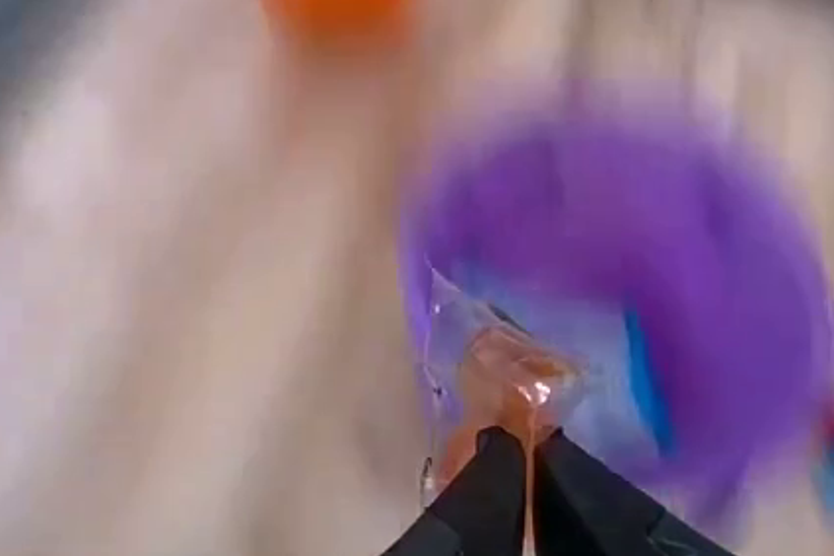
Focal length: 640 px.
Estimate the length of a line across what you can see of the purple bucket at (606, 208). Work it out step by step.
True span ≈ 17.6 cm
Edges: (439, 166), (829, 400)
Apparent span = sqrt((829 - 439)^2 + (400 - 166)^2) = 455 px
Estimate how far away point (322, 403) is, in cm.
33.9
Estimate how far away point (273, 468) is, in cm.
32.4
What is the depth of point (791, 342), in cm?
26.2
